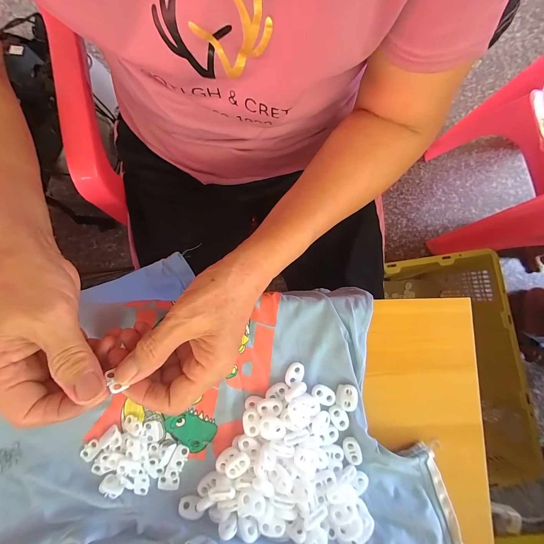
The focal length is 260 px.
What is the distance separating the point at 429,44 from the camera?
0.591 feet

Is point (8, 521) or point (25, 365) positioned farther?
point (8, 521)

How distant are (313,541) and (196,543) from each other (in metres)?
0.093

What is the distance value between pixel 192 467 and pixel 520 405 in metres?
0.668

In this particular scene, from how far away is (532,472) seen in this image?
0.526 m

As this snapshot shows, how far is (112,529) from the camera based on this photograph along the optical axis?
0.223 metres

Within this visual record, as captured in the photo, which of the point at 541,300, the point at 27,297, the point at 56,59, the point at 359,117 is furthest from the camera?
the point at 541,300

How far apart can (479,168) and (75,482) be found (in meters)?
1.159

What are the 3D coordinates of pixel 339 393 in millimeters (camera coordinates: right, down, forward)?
(63, 113, 247)

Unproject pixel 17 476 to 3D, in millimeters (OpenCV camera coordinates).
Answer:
(-221, 177, 229)

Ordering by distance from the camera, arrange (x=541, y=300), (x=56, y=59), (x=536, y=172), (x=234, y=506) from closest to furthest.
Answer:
1. (x=234, y=506)
2. (x=56, y=59)
3. (x=536, y=172)
4. (x=541, y=300)

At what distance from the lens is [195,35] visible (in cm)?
17.7

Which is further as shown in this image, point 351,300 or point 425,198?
point 425,198

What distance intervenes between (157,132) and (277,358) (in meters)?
0.303

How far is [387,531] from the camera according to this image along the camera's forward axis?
0.229m

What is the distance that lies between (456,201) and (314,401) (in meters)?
0.878

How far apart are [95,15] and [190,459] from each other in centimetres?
34.5

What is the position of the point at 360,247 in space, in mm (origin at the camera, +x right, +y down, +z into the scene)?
(132, -37, 394)

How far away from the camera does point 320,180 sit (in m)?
0.241

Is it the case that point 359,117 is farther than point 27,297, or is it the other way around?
point 359,117

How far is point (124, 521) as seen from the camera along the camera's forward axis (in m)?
0.224

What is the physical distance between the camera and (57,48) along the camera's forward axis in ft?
0.989

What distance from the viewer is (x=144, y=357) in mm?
180
